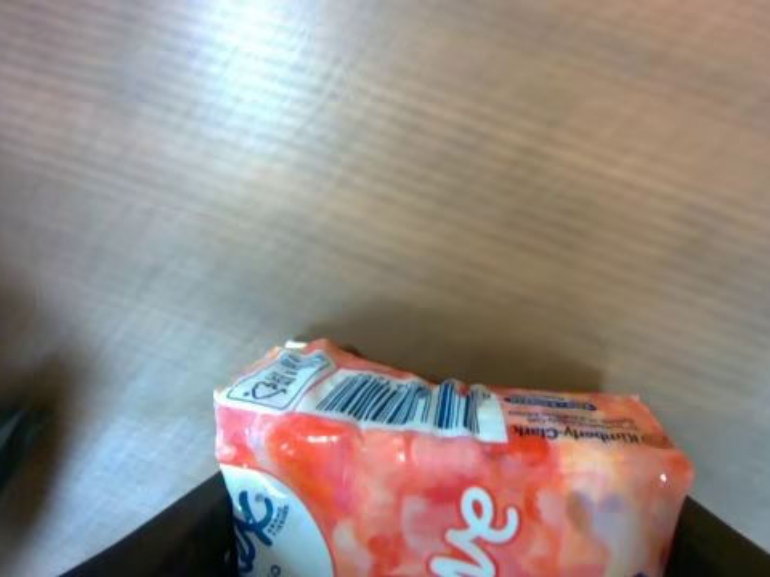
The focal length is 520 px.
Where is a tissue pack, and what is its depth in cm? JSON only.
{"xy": [445, 480], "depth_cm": 6.7}
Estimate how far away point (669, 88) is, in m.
0.089
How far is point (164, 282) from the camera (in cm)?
10.4
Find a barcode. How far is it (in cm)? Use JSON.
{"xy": [389, 398], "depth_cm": 8.0}
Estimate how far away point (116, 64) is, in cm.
10.0
